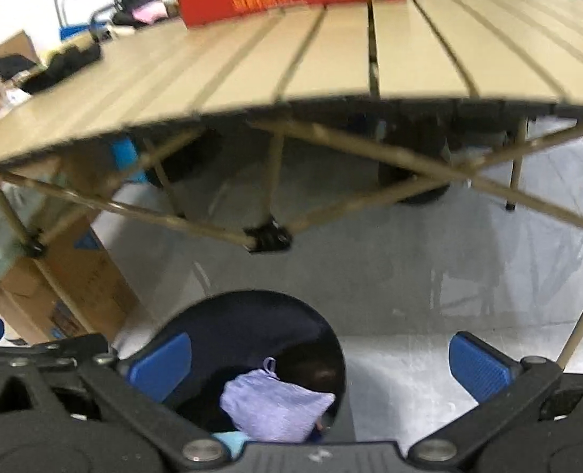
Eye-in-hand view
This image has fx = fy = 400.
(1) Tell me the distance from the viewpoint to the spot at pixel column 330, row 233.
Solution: From the look of it, the spot at pixel column 330, row 233 is 882 millimeters from the camera.
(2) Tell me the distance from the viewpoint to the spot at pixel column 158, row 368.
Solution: From the look of it, the spot at pixel column 158, row 368 is 105 millimeters from the camera.
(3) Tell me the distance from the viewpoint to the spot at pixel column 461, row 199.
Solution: From the look of it, the spot at pixel column 461, row 199 is 879 millimeters from the camera.
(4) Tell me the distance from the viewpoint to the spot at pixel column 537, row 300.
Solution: From the look of it, the spot at pixel column 537, row 300 is 633 millimeters from the camera.
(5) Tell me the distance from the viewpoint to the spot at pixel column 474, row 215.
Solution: From the look of it, the spot at pixel column 474, row 215 is 831 millimeters from the camera.
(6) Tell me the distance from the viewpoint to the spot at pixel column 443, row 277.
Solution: From the look of it, the spot at pixel column 443, row 277 is 726 millimeters from the camera.
